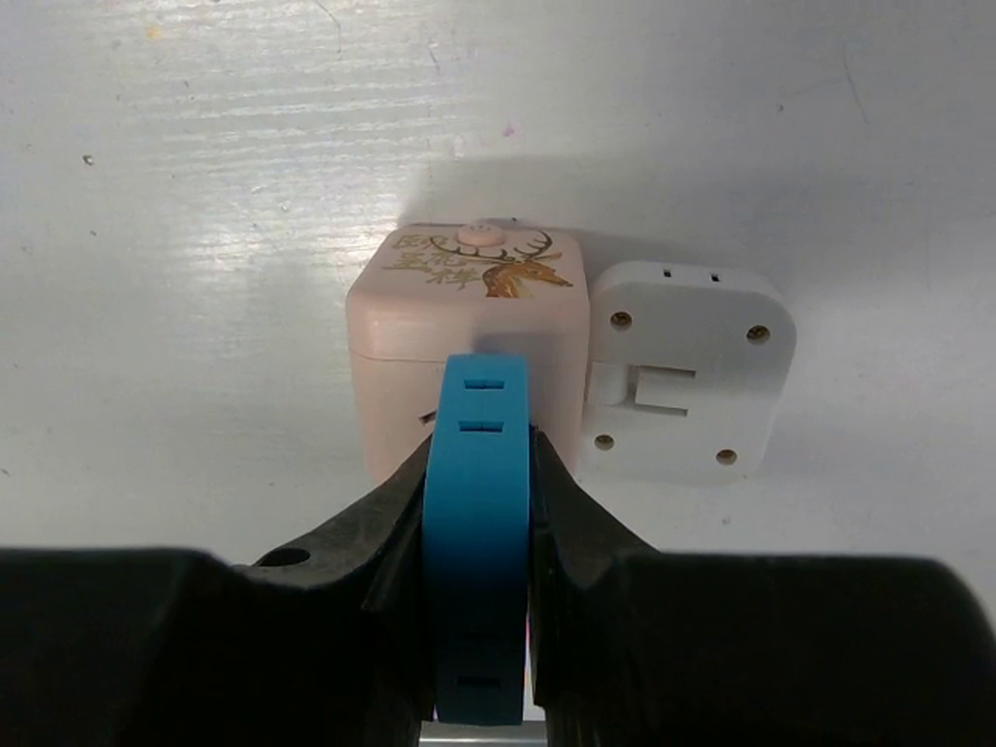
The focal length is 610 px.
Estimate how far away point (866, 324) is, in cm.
19.1
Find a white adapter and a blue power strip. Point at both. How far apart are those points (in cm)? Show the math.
White adapter: pixel (693, 343), depth ≈ 16.3 cm
Blue power strip: pixel (475, 509), depth ≈ 9.3 cm
Difference across the image ≈ 6.1 cm
Depth difference = 16.3 - 9.3 = 7.0 cm
Straight-line distance = √(difference across the image² + depth difference²) = √(6.1² + 7.0²) = 9.3 cm
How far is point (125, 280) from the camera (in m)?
0.196
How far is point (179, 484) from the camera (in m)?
0.239
